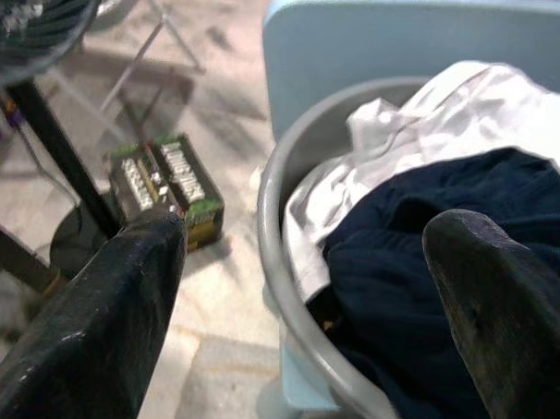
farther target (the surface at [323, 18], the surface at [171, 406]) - The surface at [171, 406]
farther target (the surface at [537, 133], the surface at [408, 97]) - The surface at [408, 97]
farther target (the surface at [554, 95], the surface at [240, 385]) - The surface at [240, 385]
